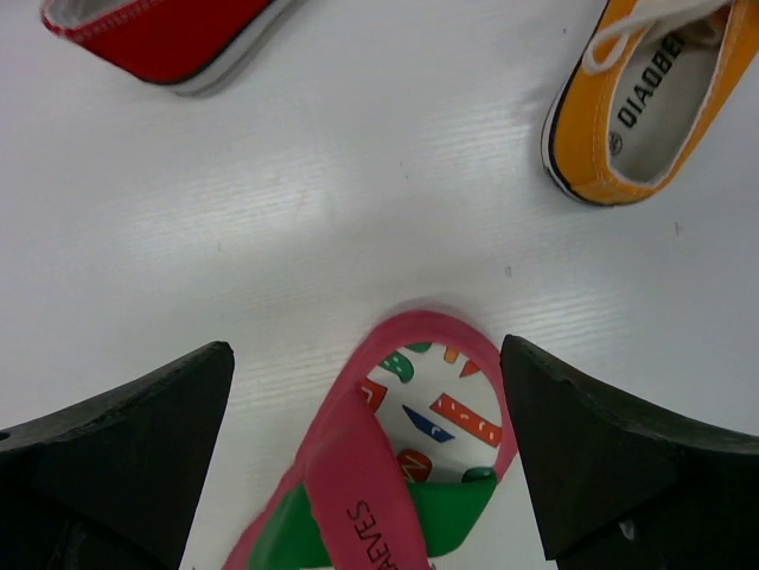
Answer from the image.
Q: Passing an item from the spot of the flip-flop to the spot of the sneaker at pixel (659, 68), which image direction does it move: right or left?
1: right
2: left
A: 1
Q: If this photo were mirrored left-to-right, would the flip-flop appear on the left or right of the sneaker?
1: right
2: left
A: 1
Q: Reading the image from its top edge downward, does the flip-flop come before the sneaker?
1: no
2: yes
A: 1
